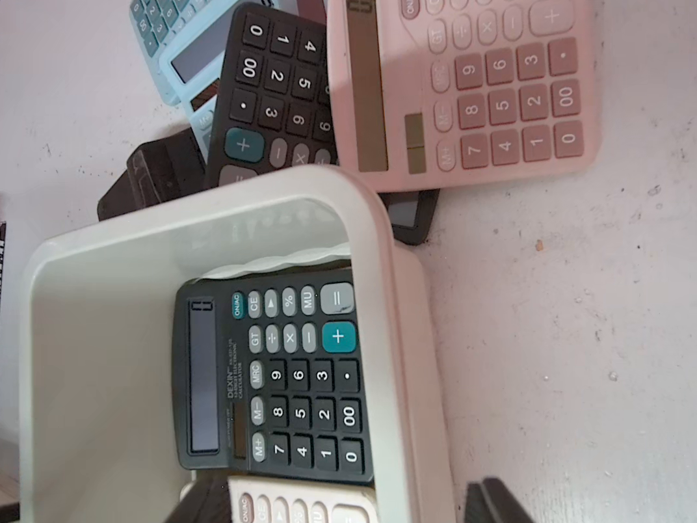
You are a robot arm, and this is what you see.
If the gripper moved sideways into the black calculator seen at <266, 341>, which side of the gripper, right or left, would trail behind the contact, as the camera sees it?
right
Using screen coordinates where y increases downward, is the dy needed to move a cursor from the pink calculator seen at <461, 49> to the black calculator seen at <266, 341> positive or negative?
positive
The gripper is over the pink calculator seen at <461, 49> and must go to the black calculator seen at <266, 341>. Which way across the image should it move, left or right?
left
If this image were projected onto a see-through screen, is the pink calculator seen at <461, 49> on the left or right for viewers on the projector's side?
right
